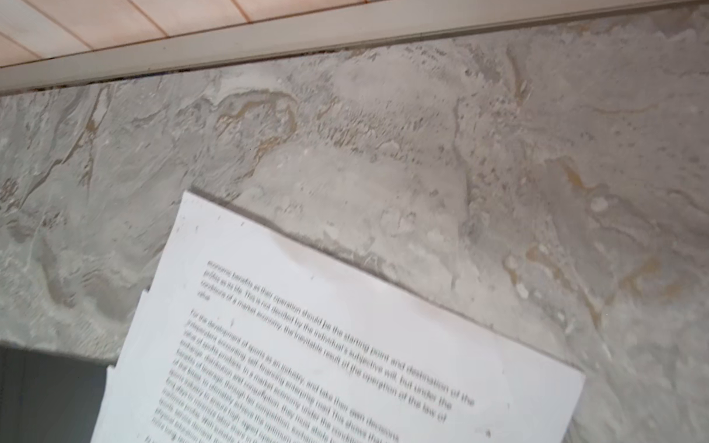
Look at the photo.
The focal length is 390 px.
**Depth comparison between the spot at pixel <636, 306> and the spot at pixel <209, 312>: which is farther?**
the spot at pixel <209, 312>

**Please give distance of the spot at pixel <458, 108> from the spot at pixel <696, 302>. Use centimeters.**
around 11 cm

**Next, the distance between the spot at pixel <159, 282> and the spot at pixel <636, 306>. Use centimeters.**
around 23 cm

**How far away from the viewer does the spot at pixel <458, 108> sit? Use centimeters.**
around 18 cm

**What's the depth to the spot at pixel <159, 282>? Use centimeters.**
around 22 cm

**Out of the spot at pixel <696, 302> and the spot at pixel <10, 393>, which is closer in?**
the spot at pixel <696, 302>

**Give the depth of the spot at pixel <615, 410> relative to the camera. Use centimeters.**
around 14 cm

